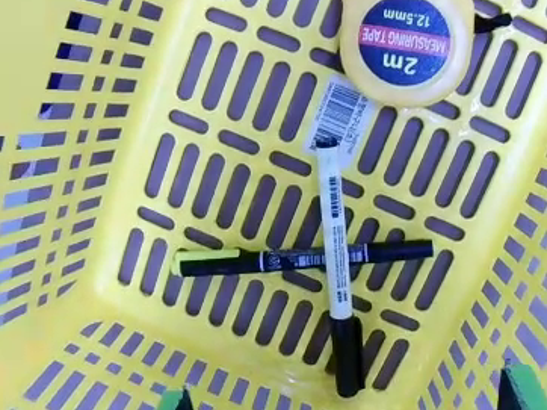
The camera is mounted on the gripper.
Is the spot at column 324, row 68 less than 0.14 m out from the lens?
Nope.

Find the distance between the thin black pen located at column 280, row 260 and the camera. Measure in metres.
About 0.266 m.

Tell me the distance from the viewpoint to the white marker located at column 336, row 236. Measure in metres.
About 0.252 m.

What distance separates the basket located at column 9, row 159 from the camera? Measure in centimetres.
About 18.6 cm.

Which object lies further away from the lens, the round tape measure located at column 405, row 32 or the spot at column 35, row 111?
The round tape measure located at column 405, row 32.

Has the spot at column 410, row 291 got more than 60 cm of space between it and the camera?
Nope.

